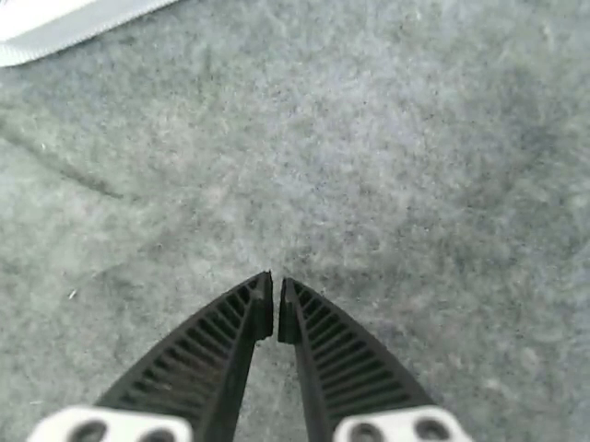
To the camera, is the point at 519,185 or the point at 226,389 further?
the point at 519,185

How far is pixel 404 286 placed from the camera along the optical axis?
137 mm

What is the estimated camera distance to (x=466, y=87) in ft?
0.471

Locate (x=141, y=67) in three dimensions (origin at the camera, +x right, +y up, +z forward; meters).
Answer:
(-0.056, 0.053, 0.144)

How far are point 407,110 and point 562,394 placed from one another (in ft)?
0.347

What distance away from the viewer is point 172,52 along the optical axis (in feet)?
0.475

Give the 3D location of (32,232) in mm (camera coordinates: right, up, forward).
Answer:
(-90, -4, 139)

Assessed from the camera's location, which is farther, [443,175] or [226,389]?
[443,175]

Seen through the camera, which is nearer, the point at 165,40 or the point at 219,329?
the point at 219,329

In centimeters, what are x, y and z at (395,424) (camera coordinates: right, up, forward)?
(1.6, -3.5, 7.2)

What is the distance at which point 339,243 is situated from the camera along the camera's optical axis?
0.454 feet

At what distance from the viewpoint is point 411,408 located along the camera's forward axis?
82 mm

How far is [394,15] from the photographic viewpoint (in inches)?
5.75

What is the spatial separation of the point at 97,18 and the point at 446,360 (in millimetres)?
166

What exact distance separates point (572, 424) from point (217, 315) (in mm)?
119

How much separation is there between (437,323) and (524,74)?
0.091 meters

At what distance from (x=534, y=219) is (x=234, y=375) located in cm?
10.8

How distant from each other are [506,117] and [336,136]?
58 mm

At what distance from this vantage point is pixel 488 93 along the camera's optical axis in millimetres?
143

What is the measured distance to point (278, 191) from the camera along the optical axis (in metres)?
0.140

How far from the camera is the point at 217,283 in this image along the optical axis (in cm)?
13.7
